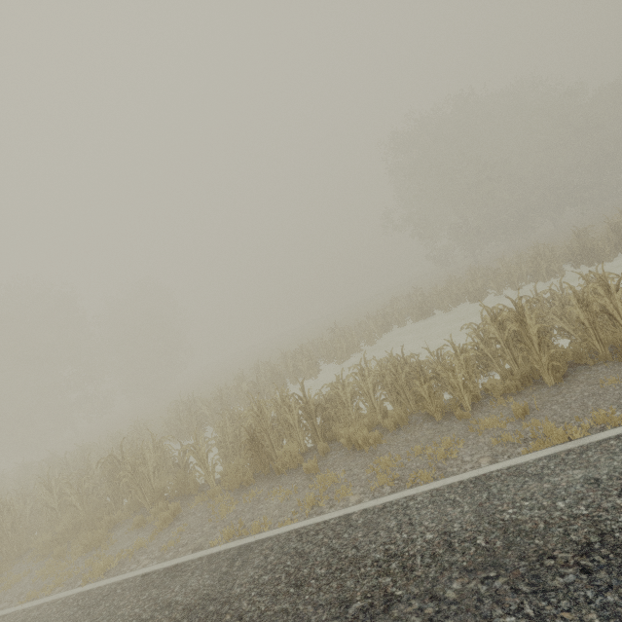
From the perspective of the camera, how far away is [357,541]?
4436 millimetres

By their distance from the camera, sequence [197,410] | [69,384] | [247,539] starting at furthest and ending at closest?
[69,384] > [197,410] > [247,539]

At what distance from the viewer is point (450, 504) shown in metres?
4.41

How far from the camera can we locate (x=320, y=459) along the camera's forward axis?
7.62m

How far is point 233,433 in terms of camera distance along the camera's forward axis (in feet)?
33.9

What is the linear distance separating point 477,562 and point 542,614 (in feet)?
2.41

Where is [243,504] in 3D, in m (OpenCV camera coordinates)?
(-1.54, 4.44, 7.10)

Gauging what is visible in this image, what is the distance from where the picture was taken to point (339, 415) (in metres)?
8.86

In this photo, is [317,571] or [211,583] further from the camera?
[211,583]

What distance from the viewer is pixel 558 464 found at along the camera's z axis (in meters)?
4.31

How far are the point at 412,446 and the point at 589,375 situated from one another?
387 centimetres

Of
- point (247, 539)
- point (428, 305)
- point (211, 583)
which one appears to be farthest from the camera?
point (428, 305)

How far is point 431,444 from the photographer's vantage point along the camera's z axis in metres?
6.33

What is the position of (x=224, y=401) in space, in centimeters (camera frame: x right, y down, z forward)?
(-442, 463, 1582)

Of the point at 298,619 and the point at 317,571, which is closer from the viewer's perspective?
the point at 298,619

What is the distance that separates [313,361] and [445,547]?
46.7 ft

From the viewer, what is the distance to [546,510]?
12.1 ft

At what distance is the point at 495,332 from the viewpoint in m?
7.44

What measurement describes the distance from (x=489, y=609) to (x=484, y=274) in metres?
22.0

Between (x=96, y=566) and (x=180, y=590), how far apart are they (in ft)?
11.7

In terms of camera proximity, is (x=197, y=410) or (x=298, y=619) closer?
(x=298, y=619)

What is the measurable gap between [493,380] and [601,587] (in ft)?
15.1
